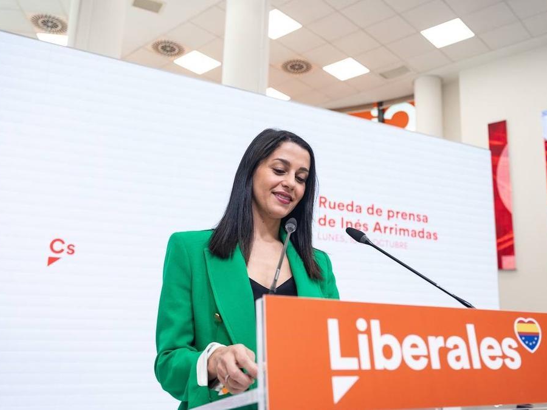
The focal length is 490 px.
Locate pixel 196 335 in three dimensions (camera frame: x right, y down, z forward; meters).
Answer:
(-0.17, 0.29, 1.10)

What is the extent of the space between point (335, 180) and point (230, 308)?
1686 millimetres

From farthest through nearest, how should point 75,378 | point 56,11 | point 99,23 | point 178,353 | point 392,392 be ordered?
1. point 56,11
2. point 99,23
3. point 75,378
4. point 178,353
5. point 392,392

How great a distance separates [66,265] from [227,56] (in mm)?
2309

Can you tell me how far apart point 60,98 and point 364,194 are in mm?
1602

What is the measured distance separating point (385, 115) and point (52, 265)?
5.67 m

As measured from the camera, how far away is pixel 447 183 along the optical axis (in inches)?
119

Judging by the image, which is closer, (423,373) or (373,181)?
(423,373)

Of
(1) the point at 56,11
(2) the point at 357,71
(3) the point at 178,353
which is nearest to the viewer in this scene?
(3) the point at 178,353

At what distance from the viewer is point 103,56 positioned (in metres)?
2.21

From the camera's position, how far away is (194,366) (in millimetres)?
900

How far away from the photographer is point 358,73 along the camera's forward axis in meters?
6.17

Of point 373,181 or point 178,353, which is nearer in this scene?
point 178,353

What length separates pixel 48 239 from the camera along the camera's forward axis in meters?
2.00

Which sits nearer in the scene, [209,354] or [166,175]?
[209,354]

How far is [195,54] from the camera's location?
5944 mm

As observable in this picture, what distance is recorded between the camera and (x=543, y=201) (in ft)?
16.5

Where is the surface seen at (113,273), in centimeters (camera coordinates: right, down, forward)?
(-68, 29, 210)

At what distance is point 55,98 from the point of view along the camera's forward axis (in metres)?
2.09

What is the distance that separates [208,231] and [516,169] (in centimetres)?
490

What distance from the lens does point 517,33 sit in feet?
16.9

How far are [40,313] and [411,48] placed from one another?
4917mm

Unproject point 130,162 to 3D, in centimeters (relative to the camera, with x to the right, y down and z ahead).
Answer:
(-64, -19, 220)
